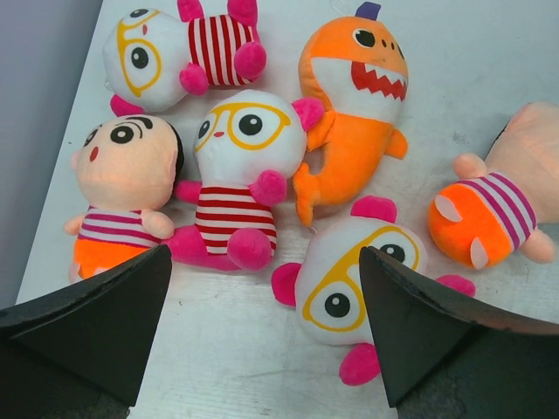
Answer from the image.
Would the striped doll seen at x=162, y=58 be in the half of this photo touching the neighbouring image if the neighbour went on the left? Yes
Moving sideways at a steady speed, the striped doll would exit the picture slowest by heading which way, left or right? Right
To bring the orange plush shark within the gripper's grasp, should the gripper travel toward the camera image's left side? No
